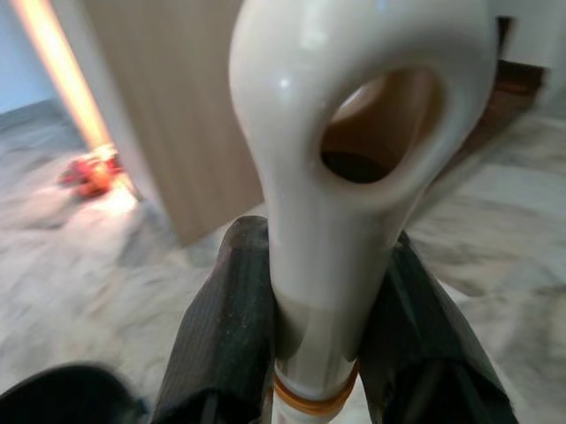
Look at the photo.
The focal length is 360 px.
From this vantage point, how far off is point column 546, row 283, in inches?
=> Roughly 36.7 in
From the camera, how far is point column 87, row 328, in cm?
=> Roughly 97.5 cm
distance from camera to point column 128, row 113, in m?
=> Roughly 0.891 m
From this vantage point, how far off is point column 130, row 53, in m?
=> Roughly 0.840 m
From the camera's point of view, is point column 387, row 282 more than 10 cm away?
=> Nope
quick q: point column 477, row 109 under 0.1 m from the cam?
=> Yep
